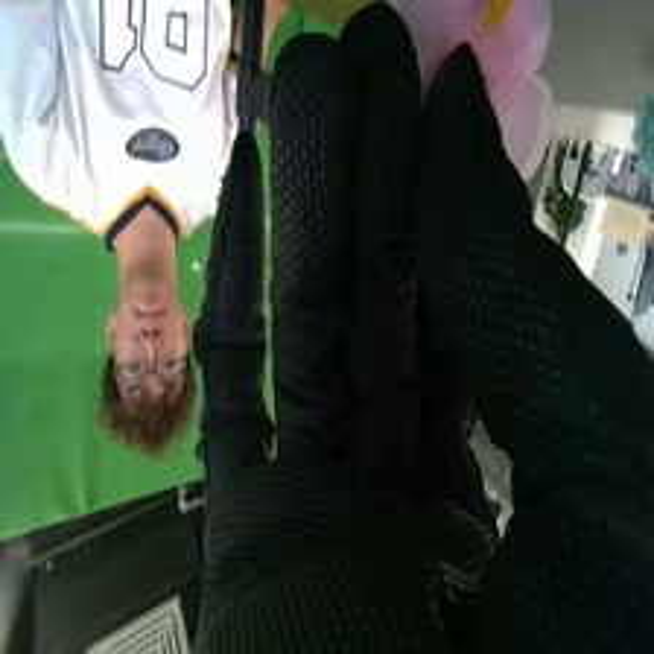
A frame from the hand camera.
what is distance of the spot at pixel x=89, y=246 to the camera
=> Approx. 990 mm
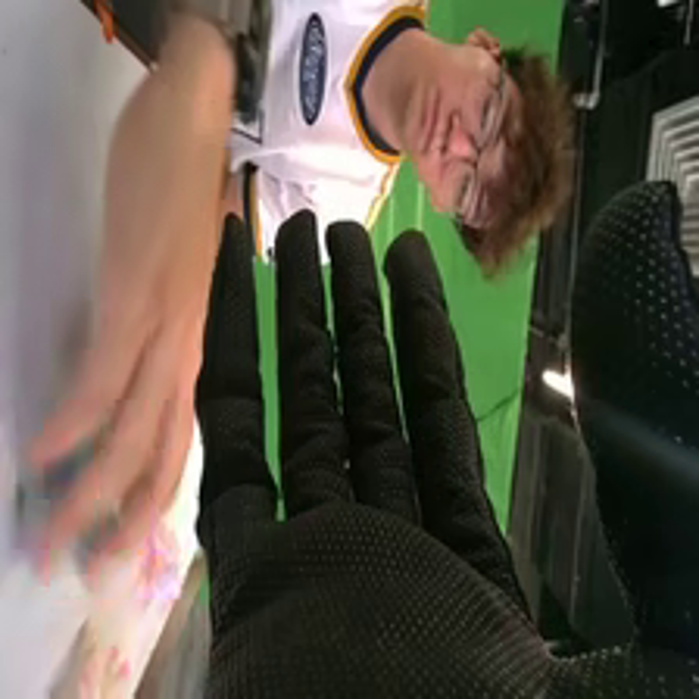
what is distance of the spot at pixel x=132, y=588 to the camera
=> Approx. 277 mm
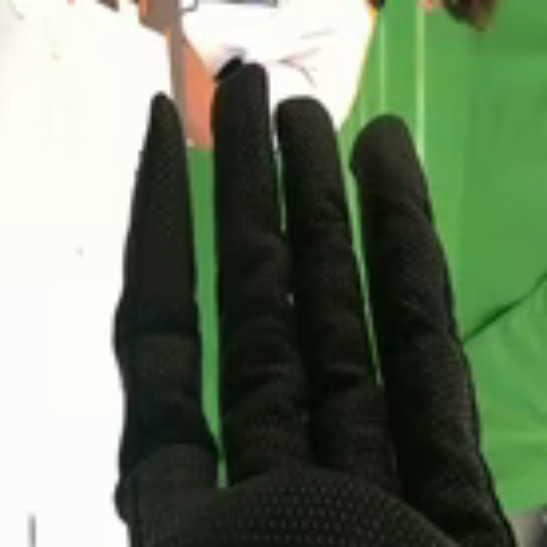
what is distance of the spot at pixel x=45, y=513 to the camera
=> Approx. 230 mm
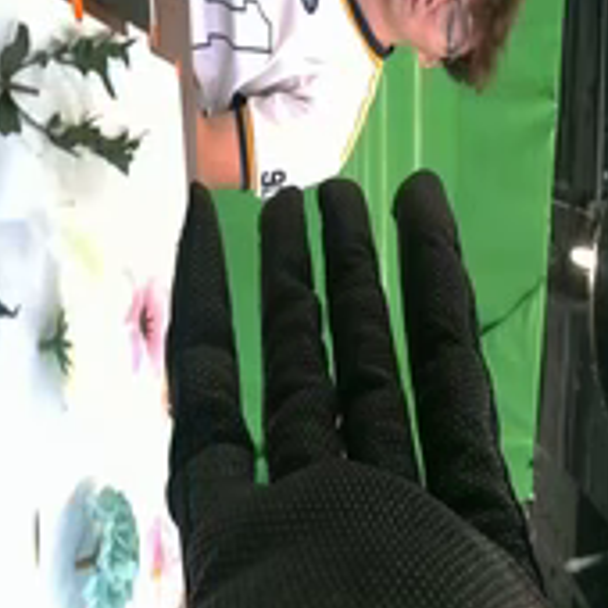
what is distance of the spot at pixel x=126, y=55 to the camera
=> Approx. 329 mm
